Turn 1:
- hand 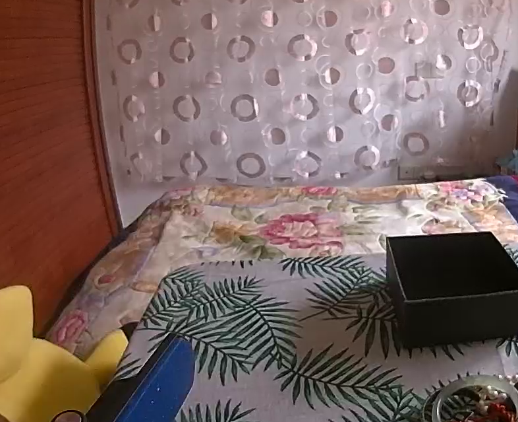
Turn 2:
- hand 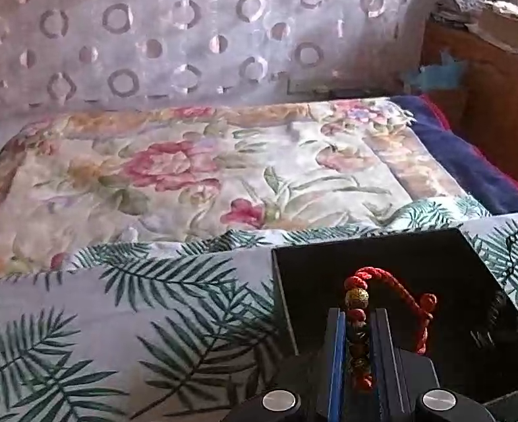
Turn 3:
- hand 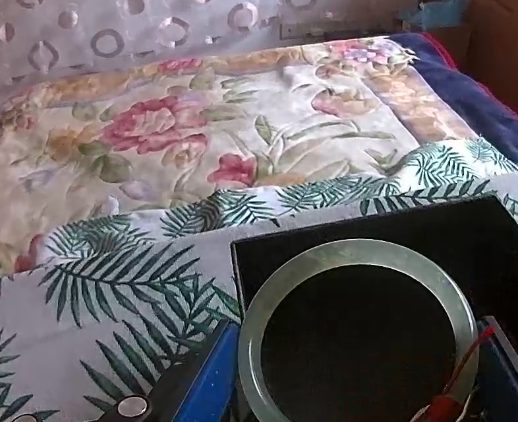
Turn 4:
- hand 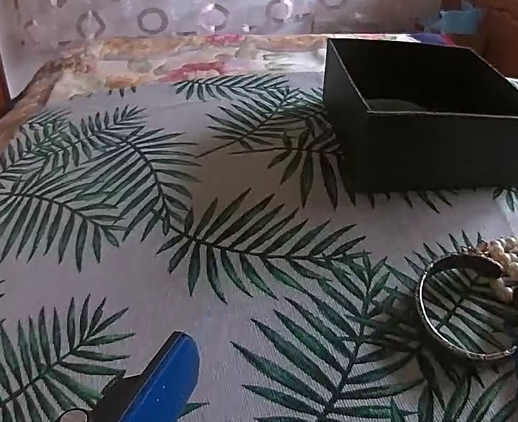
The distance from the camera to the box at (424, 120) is 0.20 m.
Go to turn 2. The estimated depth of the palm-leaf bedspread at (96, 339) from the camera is 0.26 m.
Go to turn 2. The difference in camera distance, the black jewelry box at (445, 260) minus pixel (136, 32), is -1.48 m.
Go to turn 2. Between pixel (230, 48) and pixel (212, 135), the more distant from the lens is pixel (230, 48).
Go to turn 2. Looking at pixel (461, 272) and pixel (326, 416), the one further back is pixel (461, 272).
